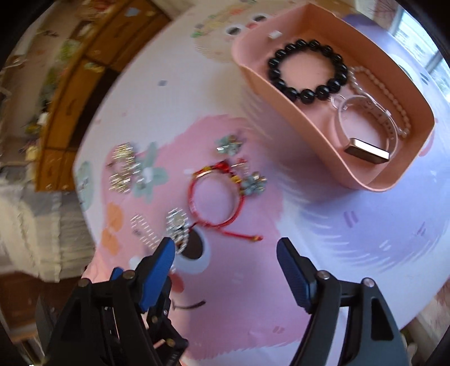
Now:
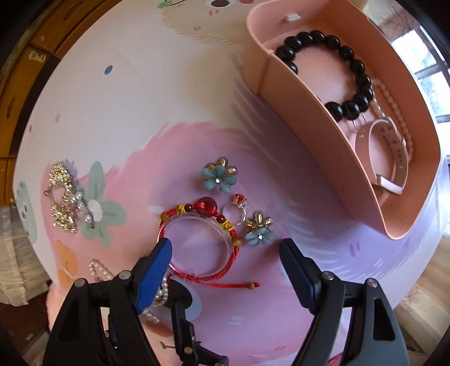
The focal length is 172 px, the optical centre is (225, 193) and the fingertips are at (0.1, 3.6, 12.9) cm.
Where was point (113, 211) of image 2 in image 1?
[160, 174]
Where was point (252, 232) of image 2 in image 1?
[252, 186]
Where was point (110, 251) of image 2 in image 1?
[152, 205]
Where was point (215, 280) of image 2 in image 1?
[225, 228]
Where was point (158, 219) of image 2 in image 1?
[190, 178]
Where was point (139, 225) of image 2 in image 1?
[176, 183]
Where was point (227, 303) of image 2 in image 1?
[232, 255]
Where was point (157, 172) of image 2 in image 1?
[192, 146]
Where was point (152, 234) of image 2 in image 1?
[184, 189]
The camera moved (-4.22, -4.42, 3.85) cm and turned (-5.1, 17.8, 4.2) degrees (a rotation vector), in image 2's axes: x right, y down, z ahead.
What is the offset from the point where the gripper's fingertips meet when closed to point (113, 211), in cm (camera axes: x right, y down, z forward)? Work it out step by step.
Same point in image 1: (160, 174)
Lens distortion: too large to triangulate
Depth ≈ 11.6 cm
Right of the camera ≈ -9.0 cm
Down from the camera ≈ 1.4 cm
Offset = (right, down, depth) - fingertips = (-9.0, 1.4, 11.6) - (0.1, 3.6, 12.9) = (-9.1, -2.2, -1.3) cm
Is that point where the fingertips would close? no
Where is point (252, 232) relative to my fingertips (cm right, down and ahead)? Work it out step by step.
Same point in image 1: (252, 186)
Lens distortion: small
Corrected for the turn = (252, 186) rotated by (5.1, -17.8, -4.2) degrees = (197, 170)
Disparity in y = 170 - 232 = -62 px
Pixels from centre = 170 - 193 = -23 px
Depth = (focal length × move down - pixels from centre × move ahead) / disparity = (172 × (-4.42) - (-23) × 3.85) / (-62) = (-760.24 - (-88.55)) / (-62) = -671.69 / (-62) = 10.8 cm
Right of the camera = (x - centre x) × depth / focal length = (252 - 225) × 10.8 / 172 = 1.7 cm
Down from the camera = (y - centre y) × depth / focal length = (232 - 193) × 10.8 / 172 = 2.4 cm
Offset = (right, down, depth) - fingertips = (1.7, 2.4, 10.8) - (0.1, 3.6, 12.9) = (1.6, -1.2, -2.1) cm
Is that point where the fingertips would close? maybe
